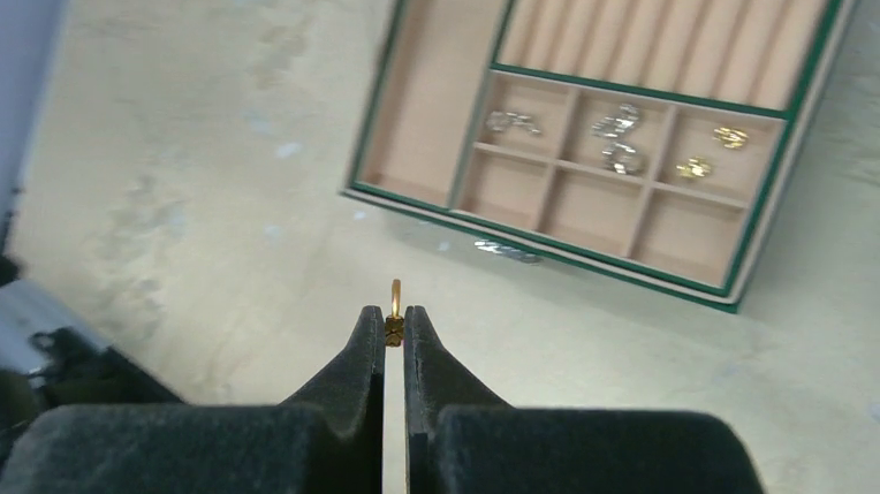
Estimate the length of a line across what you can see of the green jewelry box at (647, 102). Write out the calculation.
Real span ≈ 22.3 cm
Edge pixels: (388, 26), (799, 147)
Span in pixels = √((799 − 388)² + (147 − 26)²) = 428 px
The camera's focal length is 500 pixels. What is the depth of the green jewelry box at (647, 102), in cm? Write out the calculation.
Depth = focal length × real span ÷ span in pixels = 500 × 22.3 ÷ 428 = 26.1 cm
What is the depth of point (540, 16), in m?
0.271
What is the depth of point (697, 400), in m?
0.293
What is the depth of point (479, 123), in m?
0.285
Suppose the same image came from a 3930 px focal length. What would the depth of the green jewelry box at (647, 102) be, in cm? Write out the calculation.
Depth = focal length × real span ÷ span in pixels = 3930 × 22.3 ÷ 428 = 204.8 cm
